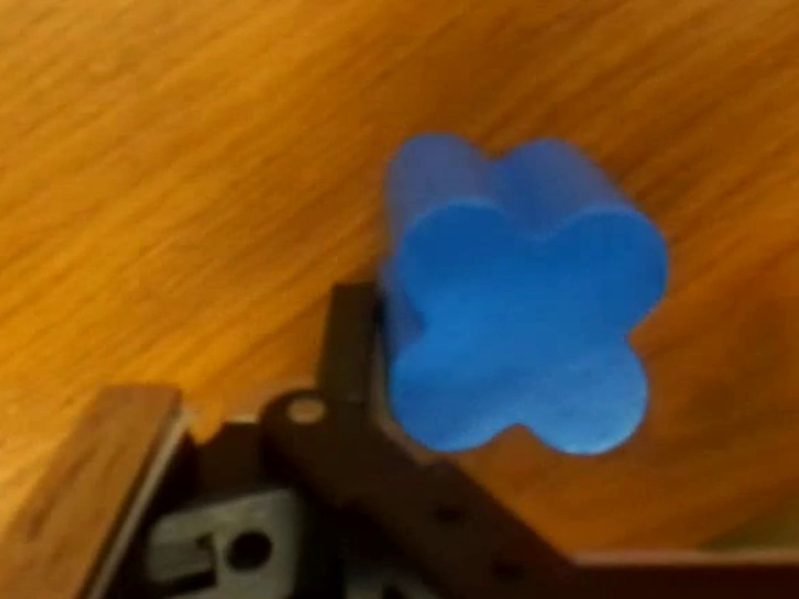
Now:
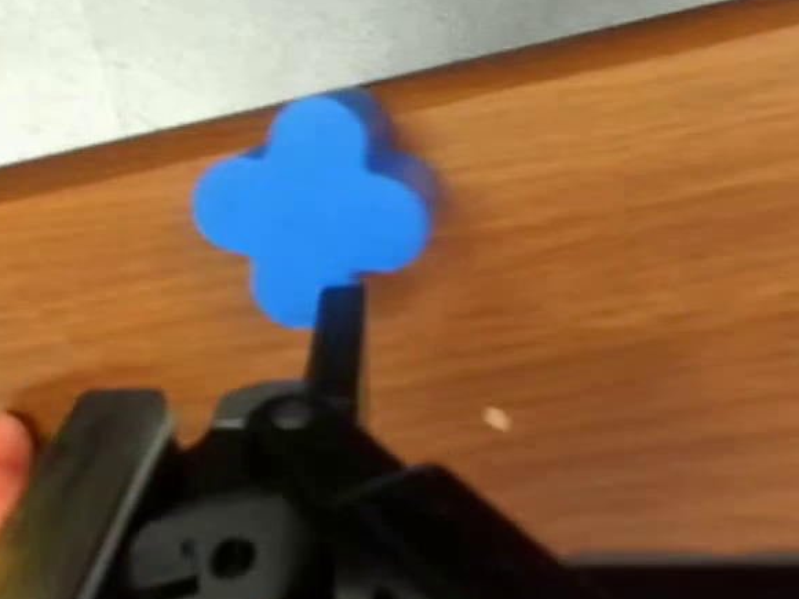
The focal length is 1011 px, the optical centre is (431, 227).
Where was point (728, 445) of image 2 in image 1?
out of view
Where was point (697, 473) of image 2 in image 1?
out of view
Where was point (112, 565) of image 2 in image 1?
on the gripper
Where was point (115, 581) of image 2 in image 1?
on the gripper
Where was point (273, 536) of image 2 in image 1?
on the gripper
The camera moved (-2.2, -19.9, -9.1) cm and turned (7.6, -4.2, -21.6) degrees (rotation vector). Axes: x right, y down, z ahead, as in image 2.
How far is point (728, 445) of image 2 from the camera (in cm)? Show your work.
Match in image 1: out of view, so can't triangulate
Depth by eye ≈ 23.0 cm
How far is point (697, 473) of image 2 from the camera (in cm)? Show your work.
Match in image 1: out of view, so can't triangulate
Depth by eye ≈ 23.1 cm
